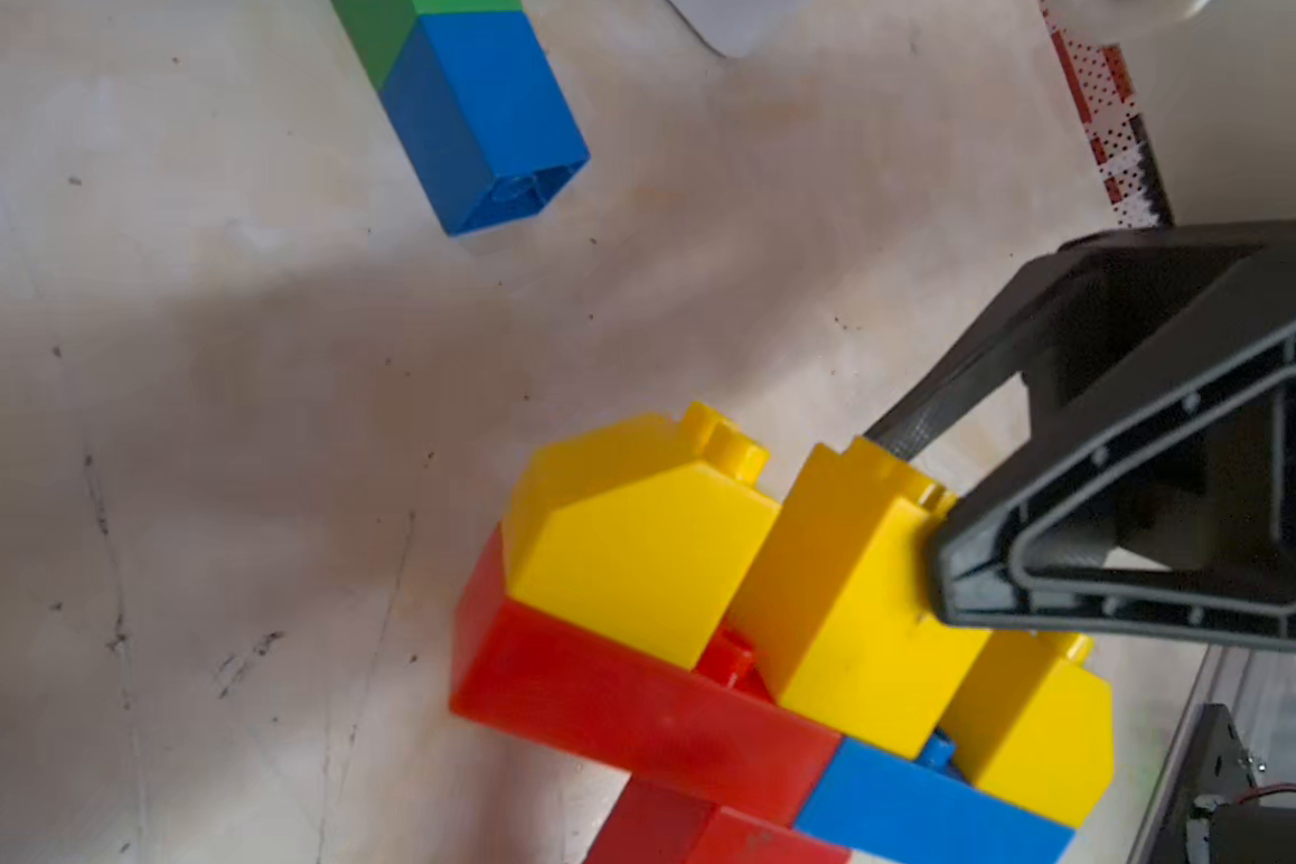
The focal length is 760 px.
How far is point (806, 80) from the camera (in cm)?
32.9
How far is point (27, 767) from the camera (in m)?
0.134
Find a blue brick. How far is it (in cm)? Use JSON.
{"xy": [470, 92], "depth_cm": 18.2}
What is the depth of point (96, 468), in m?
0.148
